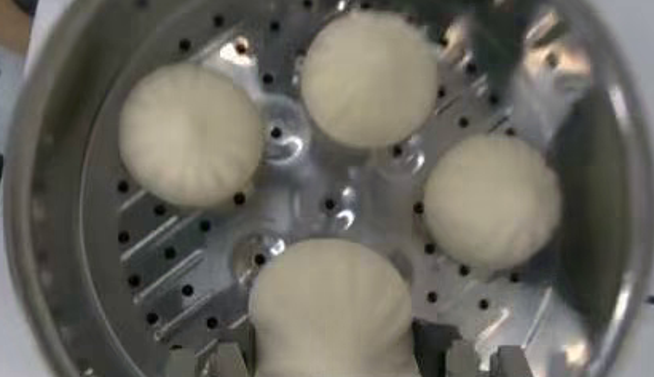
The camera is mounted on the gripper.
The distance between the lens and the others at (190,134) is 10.0in.
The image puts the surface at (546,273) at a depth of 11.9in.
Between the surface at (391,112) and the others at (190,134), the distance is 4.0in.
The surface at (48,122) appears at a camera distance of 9.4in.
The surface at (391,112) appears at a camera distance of 10.9in.
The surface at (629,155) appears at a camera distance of 9.7in.
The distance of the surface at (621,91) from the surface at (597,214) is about 2.3in.
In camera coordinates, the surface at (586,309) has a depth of 10.4in.
